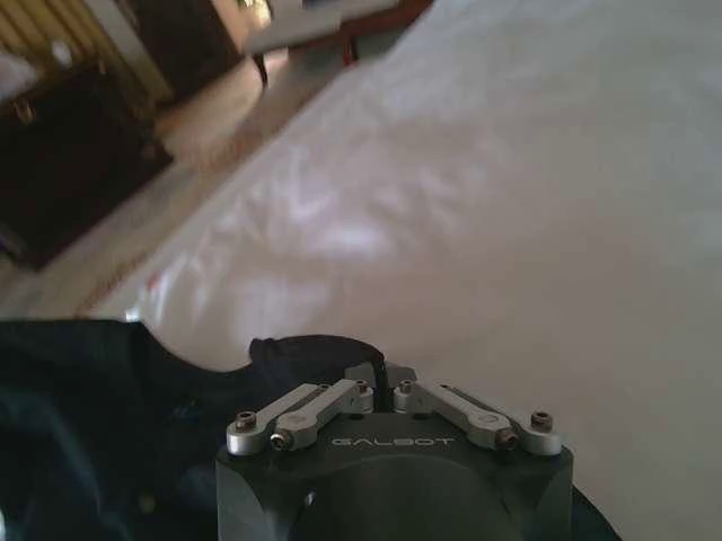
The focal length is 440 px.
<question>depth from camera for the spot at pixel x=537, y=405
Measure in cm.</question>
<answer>30.4 centimeters</answer>
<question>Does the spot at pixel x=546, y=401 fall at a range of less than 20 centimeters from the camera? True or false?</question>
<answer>false</answer>
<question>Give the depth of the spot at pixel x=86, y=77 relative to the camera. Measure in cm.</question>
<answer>263.2 centimeters</answer>
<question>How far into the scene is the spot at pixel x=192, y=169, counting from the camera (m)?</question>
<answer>2.856 meters</answer>
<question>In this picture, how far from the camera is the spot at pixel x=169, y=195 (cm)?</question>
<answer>266.7 centimeters</answer>
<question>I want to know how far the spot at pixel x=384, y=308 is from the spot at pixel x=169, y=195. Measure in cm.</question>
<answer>257.5 centimeters</answer>
